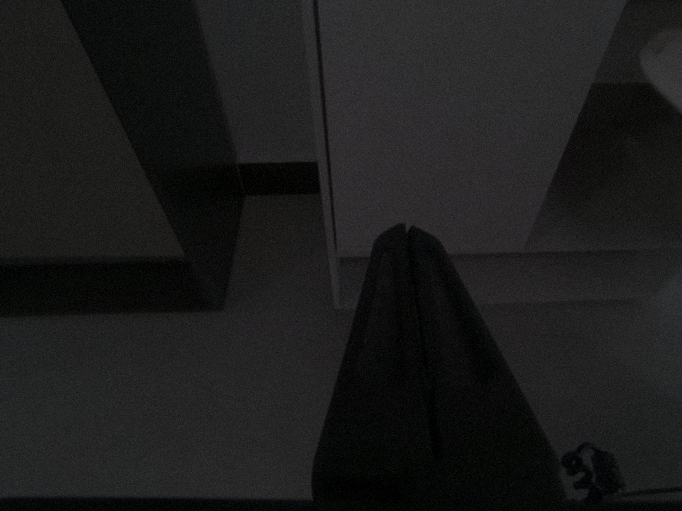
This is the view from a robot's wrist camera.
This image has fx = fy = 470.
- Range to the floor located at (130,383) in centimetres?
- Approximately 64.2 centimeters.
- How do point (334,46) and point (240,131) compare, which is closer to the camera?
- Point (334,46).
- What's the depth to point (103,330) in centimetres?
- Approximately 69.6 centimeters.
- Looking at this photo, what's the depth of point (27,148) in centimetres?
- Approximately 47.3 centimeters.
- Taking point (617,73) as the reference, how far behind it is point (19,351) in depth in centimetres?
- Approximately 23.9 centimeters.
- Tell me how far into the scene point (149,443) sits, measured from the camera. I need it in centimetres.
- Approximately 58.8 centimeters.
